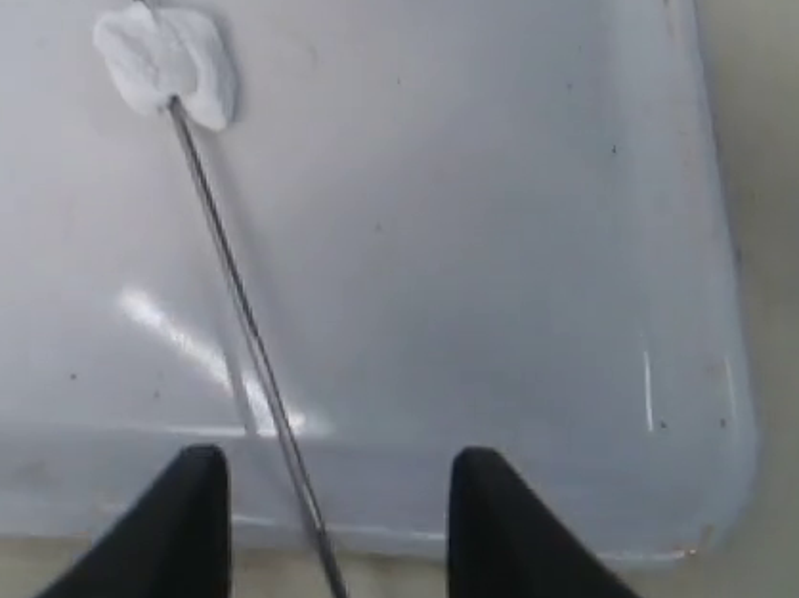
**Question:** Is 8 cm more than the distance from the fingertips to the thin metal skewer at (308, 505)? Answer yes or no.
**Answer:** yes

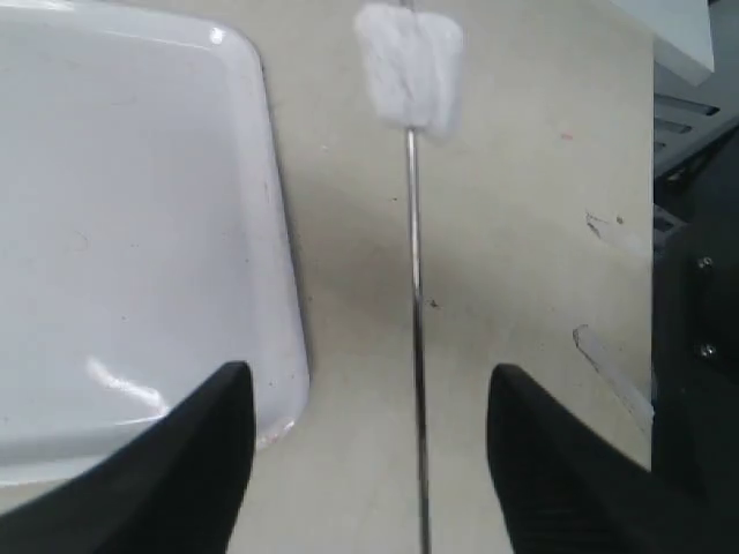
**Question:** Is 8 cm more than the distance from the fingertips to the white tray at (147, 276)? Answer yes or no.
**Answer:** no

